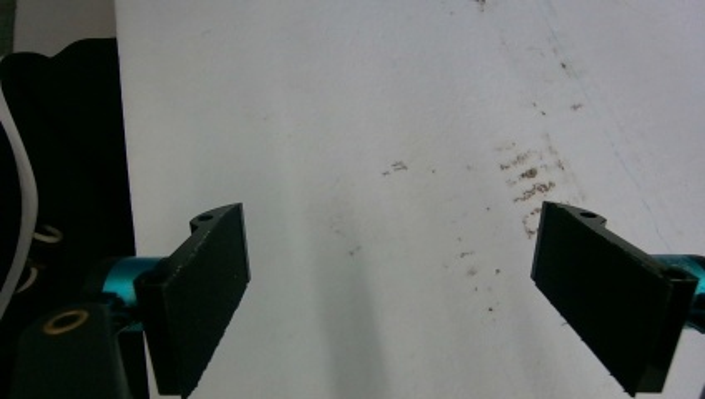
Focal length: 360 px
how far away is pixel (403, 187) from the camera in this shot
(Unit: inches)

8.6 inches

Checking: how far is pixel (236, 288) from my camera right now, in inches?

3.7 inches

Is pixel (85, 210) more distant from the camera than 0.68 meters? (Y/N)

N

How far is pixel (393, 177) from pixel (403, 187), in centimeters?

0.9 centimeters

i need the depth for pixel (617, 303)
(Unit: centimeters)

7.2 centimeters

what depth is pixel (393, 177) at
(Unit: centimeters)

22.1 centimeters

